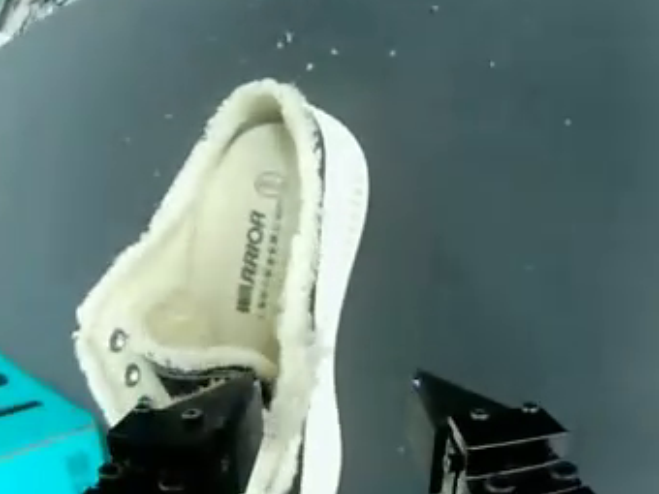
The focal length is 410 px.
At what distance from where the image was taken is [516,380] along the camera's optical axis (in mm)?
175

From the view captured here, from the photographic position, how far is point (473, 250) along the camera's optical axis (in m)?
0.183

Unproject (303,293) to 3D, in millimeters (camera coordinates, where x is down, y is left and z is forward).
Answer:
(16, 9, 144)

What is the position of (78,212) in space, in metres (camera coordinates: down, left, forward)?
(-0.026, 0.200, 0.283)

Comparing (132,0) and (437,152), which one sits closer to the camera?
(437,152)

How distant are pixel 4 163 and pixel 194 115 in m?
0.298

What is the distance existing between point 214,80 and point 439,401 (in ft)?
0.737

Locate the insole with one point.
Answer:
[251, 245]

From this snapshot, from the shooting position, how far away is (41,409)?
26.1 centimetres

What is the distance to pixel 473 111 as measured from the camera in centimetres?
18.3

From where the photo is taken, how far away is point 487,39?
0.589 feet

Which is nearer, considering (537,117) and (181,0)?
(537,117)

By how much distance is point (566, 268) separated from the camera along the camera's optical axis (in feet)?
0.550

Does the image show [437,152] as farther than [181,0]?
No

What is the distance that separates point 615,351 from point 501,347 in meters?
0.060

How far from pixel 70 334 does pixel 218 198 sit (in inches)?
8.50

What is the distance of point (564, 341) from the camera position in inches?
6.57

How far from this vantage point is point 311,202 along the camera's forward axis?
15.3 cm
